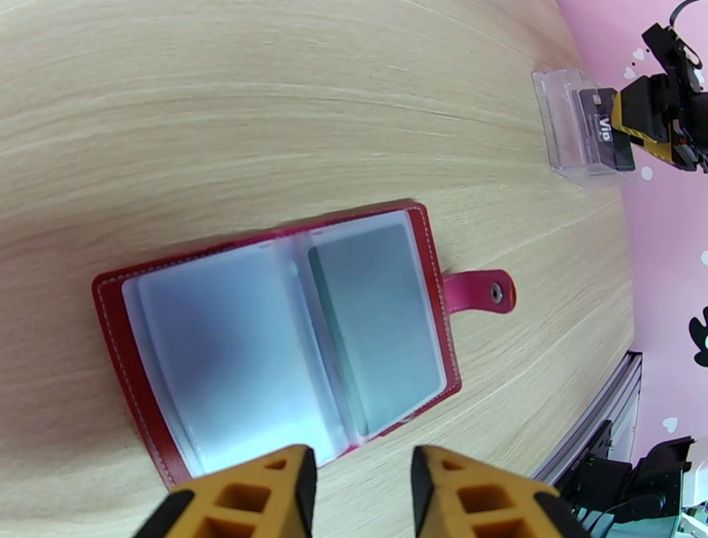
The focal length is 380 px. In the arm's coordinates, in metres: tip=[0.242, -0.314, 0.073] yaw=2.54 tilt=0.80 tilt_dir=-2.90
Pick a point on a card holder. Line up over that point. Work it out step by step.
Card holder: pixel (271, 341)
Spot straight below the gripper: (282, 411)
Offset right in the picture ≈ -0.004 m
Offset up in the picture ≈ 0.027 m
Picture right, in the arm's axes = (cos(yaw), sin(yaw)) = (cos(2.54), sin(2.54)) = (-0.824, 0.566)
Picture up, in the arm's axes = (-sin(yaw), cos(yaw)) = (-0.566, -0.824)
Move = offset right · picture right + offset up · picture up = -0.004 · (-0.824, 0.566) + 0.027 · (-0.566, -0.824) = (-0.012, -0.025) m
New position = tip + move = (0.242, -0.314) + (-0.012, -0.025) = (0.230, -0.339) m
Length of the move = √((-0.012)² + (-0.025)²) = 0.028 m
Lined up already (within 0.02 m)? 0.028 ≥ 0.02, so no
